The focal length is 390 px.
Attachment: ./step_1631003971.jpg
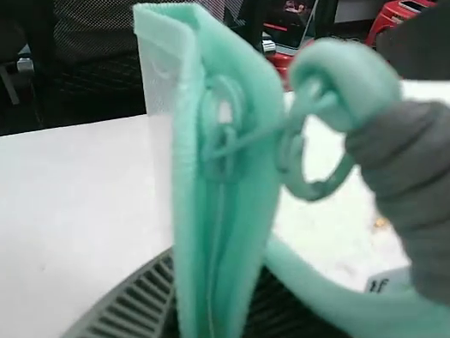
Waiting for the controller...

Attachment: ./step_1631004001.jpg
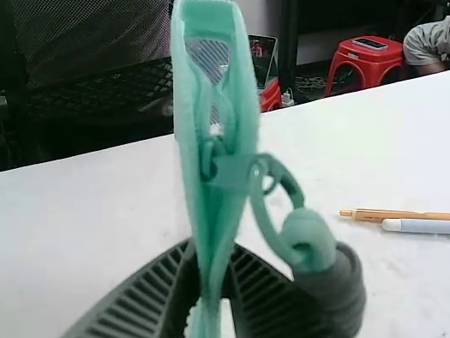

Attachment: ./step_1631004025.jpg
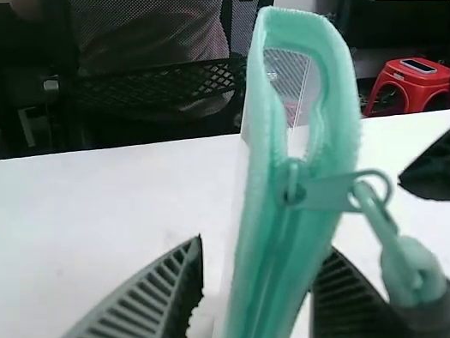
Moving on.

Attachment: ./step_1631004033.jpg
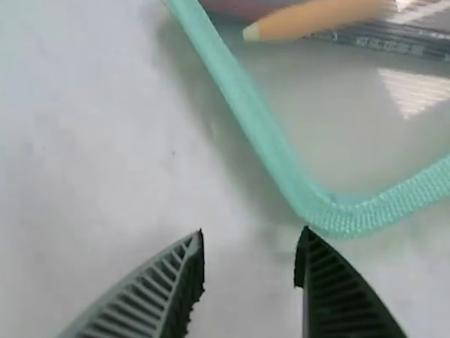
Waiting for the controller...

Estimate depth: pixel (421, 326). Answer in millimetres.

about 126 mm

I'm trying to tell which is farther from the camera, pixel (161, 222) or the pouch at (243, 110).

pixel (161, 222)

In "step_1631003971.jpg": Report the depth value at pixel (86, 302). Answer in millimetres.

about 288 mm

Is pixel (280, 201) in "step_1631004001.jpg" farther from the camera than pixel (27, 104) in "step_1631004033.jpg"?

yes

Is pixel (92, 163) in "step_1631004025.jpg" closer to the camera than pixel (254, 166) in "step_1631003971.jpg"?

no

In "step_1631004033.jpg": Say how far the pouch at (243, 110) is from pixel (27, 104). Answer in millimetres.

about 113 mm

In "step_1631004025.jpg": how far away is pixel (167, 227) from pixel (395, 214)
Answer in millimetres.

about 230 mm

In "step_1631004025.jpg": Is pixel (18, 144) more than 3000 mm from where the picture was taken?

no

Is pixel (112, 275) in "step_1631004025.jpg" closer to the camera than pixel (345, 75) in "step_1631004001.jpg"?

yes

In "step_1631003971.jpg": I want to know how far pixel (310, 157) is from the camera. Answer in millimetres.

about 411 mm

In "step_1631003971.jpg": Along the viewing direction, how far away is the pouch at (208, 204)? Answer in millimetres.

about 97 mm

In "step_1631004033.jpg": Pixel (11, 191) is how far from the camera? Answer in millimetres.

about 176 mm

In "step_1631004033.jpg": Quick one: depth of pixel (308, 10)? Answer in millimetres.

about 139 mm

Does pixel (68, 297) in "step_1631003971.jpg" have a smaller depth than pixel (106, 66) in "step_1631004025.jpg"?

yes

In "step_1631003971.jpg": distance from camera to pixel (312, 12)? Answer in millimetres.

about 1312 mm

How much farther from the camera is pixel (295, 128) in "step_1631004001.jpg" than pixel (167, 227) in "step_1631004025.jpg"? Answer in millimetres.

143 mm

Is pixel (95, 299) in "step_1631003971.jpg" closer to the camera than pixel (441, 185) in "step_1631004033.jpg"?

no

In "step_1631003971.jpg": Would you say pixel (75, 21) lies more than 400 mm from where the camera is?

yes

